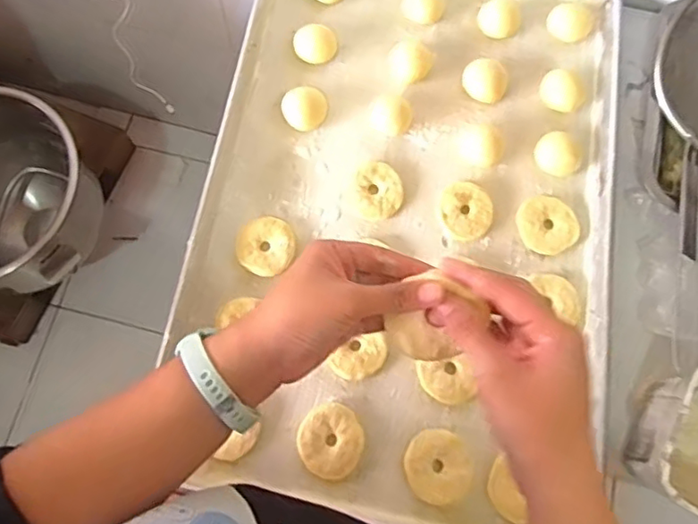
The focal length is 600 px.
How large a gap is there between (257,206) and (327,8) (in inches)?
9.75

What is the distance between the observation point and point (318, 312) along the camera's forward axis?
35.8 centimetres

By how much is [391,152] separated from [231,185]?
172 mm

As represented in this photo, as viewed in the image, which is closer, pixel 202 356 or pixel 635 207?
pixel 202 356

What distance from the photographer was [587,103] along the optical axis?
2.172 ft

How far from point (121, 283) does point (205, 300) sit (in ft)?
2.612

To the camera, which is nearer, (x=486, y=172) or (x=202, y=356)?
(x=202, y=356)

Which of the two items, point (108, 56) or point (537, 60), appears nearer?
point (537, 60)

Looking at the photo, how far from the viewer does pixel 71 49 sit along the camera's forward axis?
1.241 m

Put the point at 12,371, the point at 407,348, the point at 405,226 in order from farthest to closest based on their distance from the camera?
the point at 12,371
the point at 405,226
the point at 407,348

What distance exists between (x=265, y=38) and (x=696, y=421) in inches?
22.58

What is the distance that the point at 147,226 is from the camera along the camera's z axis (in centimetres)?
130.1

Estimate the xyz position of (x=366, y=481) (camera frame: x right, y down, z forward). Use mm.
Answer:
(14, 193, 565)

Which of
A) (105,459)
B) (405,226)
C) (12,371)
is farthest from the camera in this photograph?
(12,371)

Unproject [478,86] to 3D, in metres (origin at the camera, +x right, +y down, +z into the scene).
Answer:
(0.140, -0.192, 0.643)

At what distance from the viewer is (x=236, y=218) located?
0.599m

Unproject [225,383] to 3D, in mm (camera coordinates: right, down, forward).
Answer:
(-72, 69, 354)

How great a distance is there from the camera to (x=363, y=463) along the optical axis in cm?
56.8

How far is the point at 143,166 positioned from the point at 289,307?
1058mm

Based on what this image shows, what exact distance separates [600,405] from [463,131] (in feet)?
0.964

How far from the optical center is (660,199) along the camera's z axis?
61.8 centimetres

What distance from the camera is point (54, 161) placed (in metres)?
1.240

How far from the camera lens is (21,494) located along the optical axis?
329 mm
